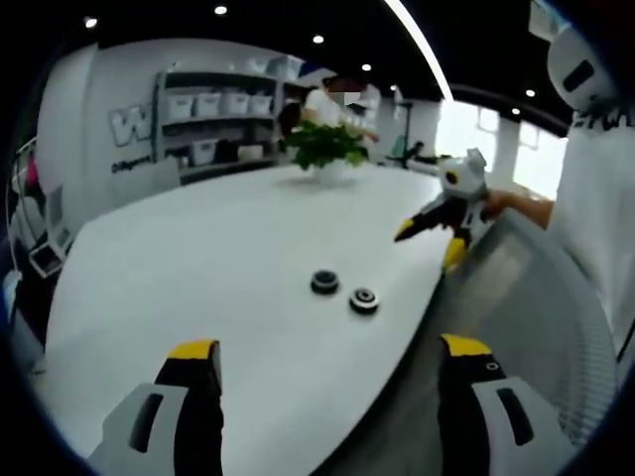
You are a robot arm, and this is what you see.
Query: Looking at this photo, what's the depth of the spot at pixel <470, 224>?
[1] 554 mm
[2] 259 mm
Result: 2
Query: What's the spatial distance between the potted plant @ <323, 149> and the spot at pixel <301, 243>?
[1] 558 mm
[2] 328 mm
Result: 1
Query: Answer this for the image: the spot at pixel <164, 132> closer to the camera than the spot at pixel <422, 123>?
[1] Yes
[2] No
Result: 1
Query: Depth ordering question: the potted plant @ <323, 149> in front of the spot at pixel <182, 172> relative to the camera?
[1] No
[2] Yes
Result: 2
